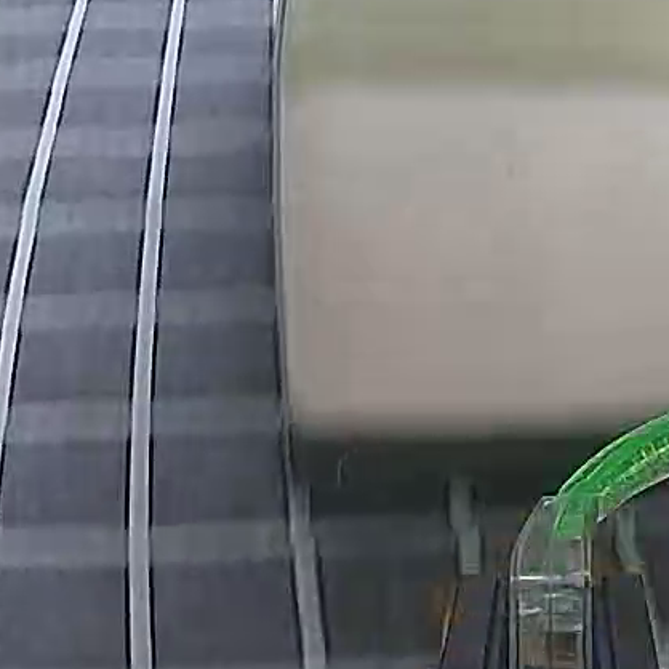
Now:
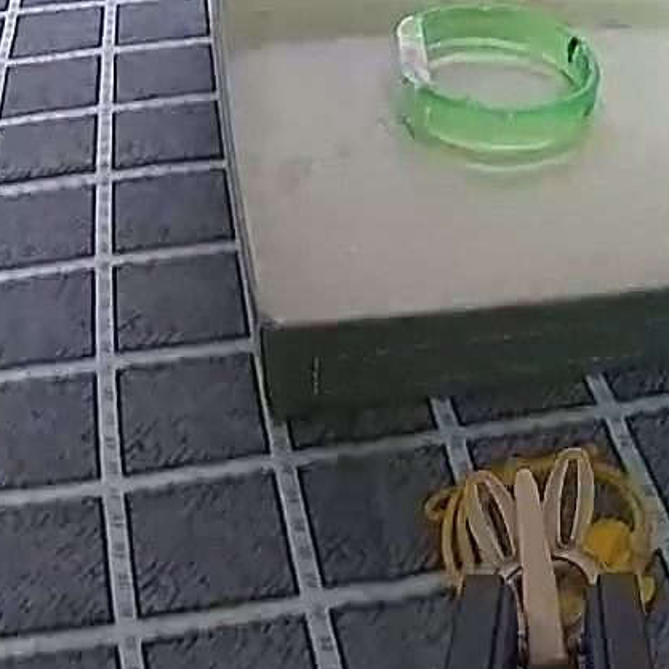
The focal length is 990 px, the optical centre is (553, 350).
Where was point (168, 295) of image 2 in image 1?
[207, 339]
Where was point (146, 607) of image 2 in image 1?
[161, 656]
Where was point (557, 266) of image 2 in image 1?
[588, 353]
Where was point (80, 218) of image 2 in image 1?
[129, 246]
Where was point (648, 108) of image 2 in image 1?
out of view
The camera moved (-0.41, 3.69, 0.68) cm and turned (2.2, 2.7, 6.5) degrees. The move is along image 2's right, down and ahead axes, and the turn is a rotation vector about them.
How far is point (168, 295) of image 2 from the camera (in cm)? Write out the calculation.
In image 1: (207, 339)
Lens distortion: too large to triangulate
Depth ≈ 26.4 cm
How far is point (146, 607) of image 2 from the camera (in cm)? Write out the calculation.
In image 1: (161, 656)
Lens distortion: too large to triangulate
Depth ≈ 20.3 cm
